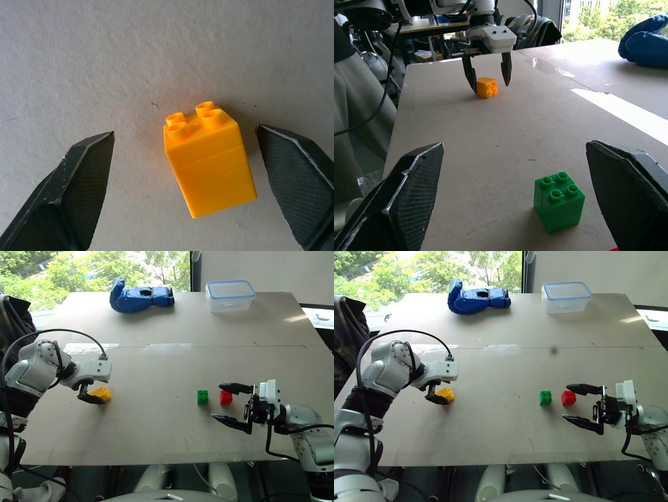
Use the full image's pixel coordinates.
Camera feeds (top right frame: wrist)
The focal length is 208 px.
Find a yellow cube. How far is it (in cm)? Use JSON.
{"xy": [487, 87], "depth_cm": 40.9}
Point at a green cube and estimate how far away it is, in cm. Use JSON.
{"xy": [558, 200], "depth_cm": 16.3}
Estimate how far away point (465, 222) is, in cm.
19.3
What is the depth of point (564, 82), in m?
0.469
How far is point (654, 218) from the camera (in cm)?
5.8
